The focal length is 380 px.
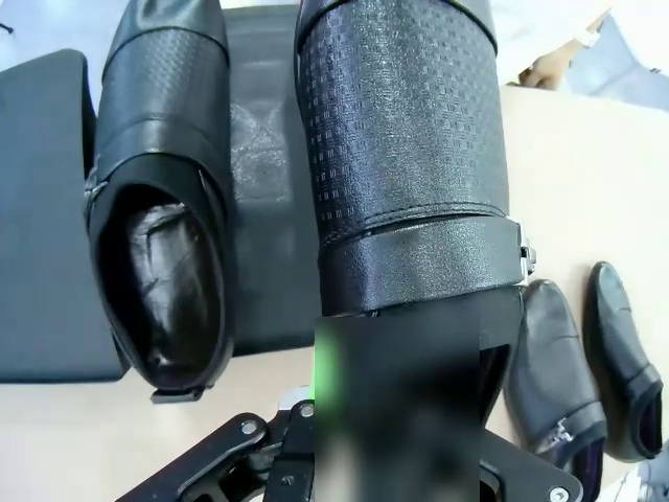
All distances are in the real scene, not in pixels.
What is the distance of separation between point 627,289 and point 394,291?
0.51 metres

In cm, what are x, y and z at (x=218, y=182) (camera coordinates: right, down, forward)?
(-5.5, -3.5, 17.1)

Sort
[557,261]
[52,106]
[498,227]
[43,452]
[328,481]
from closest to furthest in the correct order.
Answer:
[328,481] < [498,227] < [52,106] < [43,452] < [557,261]

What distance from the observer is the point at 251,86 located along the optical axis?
235 millimetres

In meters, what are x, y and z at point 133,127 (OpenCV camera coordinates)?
(-0.094, -0.061, 0.153)

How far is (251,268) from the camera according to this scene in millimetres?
254

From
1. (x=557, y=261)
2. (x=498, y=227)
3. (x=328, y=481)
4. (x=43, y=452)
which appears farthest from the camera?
(x=557, y=261)

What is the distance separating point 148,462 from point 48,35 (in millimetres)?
1639

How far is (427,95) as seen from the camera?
96 mm

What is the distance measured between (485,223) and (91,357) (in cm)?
27.5

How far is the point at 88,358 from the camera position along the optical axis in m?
0.23

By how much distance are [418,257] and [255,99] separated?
0.634ft

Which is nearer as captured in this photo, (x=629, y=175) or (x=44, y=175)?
(x=44, y=175)

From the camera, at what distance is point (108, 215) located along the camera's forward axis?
0.15 metres

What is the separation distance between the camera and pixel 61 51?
19.5 cm

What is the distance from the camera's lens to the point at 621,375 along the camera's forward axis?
340mm

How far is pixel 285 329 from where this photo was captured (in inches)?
10.37

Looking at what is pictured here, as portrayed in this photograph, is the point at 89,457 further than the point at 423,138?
Yes

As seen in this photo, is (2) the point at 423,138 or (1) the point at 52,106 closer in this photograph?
(2) the point at 423,138

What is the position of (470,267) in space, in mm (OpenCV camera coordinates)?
(35, 3, 93)

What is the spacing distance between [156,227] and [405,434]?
18.4 cm

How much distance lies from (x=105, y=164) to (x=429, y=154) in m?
0.14

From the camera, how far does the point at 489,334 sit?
0.319 ft
